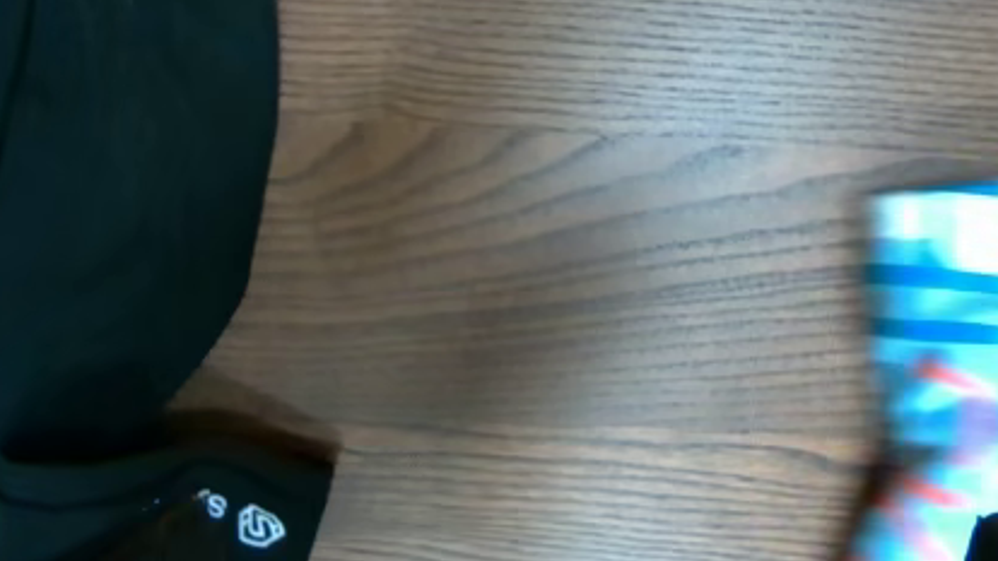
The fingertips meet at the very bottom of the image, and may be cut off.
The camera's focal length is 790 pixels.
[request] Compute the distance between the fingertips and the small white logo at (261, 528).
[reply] roughly 26.2 cm
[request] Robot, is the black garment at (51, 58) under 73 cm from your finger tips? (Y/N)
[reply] Y
